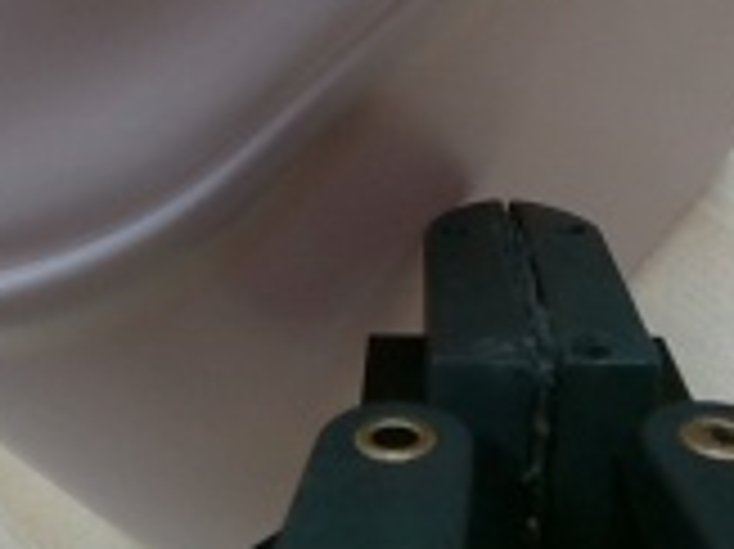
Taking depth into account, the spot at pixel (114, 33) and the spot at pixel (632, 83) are 8.6 cm apart.
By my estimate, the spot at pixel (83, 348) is 8.0 cm from the camera.
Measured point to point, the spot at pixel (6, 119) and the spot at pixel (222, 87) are 1.4 cm apart.
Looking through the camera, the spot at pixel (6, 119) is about 6.5 cm away.
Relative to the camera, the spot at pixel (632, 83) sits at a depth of 13.1 cm.
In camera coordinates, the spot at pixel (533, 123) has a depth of 10.7 cm.
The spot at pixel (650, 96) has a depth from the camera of 14.5 cm.
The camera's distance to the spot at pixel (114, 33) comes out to 6.4 cm.
